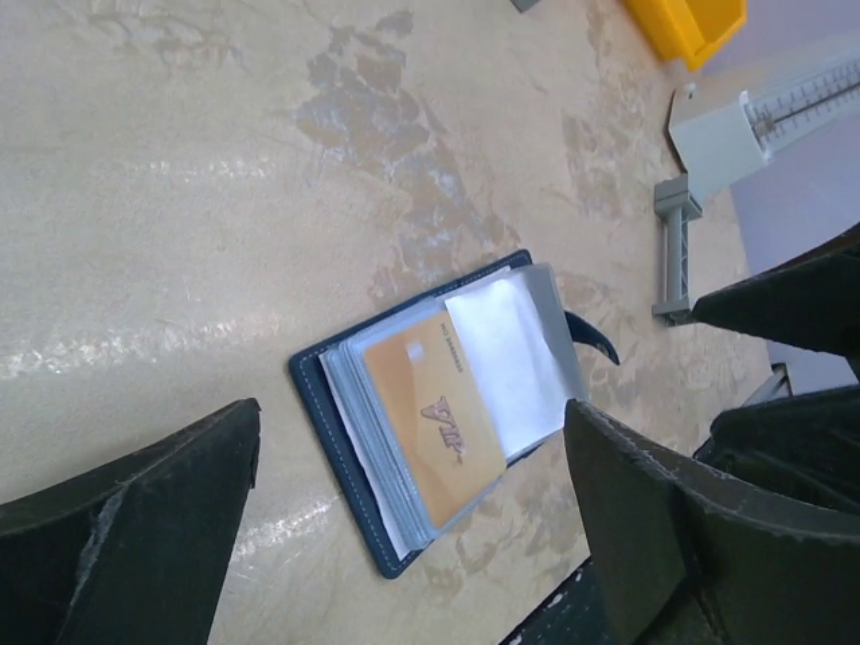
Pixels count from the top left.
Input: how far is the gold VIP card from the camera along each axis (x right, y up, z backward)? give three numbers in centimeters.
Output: (-0.8, -1.9, -23.3)
